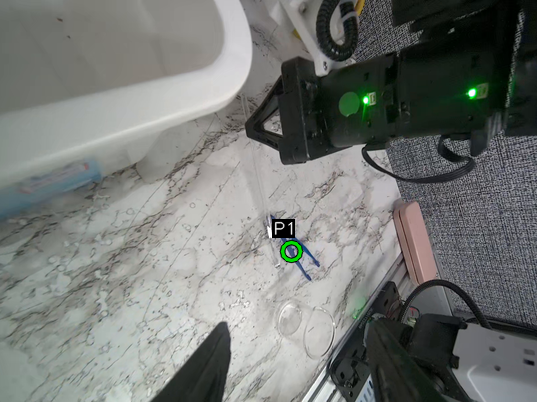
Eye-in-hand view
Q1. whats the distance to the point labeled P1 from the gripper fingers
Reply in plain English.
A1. About 0.209 metres from the point labeled P1.

